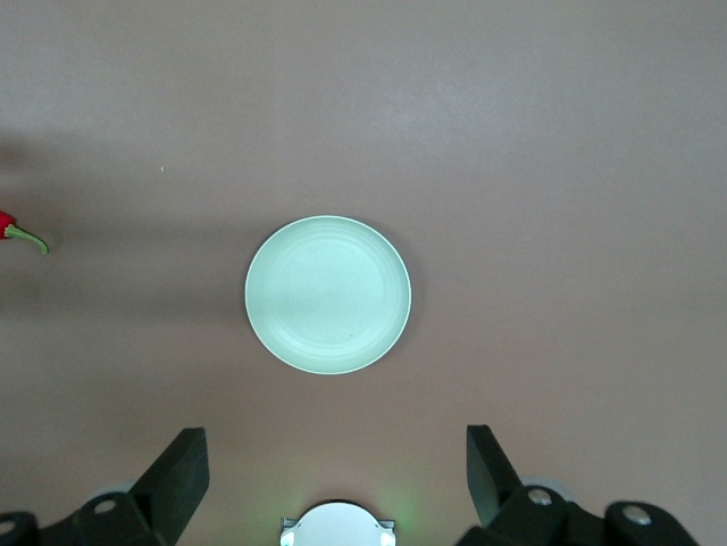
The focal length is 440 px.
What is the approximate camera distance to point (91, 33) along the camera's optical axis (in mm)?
531

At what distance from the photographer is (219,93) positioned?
550mm

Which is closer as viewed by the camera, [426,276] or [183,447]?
[183,447]

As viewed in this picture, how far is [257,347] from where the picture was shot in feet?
2.08

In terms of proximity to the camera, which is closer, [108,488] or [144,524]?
[144,524]

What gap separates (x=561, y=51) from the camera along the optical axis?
0.54 meters

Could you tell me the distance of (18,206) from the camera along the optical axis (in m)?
0.58

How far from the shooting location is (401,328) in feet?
2.00

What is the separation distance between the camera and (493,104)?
0.56 meters

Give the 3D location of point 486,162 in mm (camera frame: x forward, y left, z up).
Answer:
(573, -157, 147)

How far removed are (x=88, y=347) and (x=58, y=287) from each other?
0.10m

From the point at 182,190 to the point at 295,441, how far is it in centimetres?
40.3

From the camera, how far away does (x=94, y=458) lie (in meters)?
0.68

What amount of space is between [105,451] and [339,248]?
19.15 inches

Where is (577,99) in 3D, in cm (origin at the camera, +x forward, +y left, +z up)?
(55.5, -26.9, 22.3)

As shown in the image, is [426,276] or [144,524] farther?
[426,276]

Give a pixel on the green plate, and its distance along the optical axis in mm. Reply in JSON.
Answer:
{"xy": [329, 296], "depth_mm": 611}

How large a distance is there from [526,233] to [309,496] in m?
0.52
